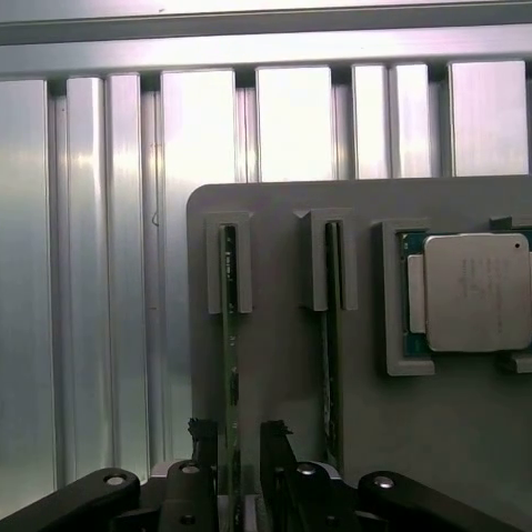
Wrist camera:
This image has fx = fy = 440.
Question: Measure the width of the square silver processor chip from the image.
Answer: About 38 millimeters.

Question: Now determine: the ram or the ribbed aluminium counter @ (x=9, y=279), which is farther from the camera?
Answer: The ribbed aluminium counter.

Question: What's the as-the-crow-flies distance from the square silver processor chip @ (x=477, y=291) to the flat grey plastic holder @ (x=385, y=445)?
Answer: About 68 millimeters.

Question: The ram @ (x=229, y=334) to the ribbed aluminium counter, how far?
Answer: About 98 millimeters.

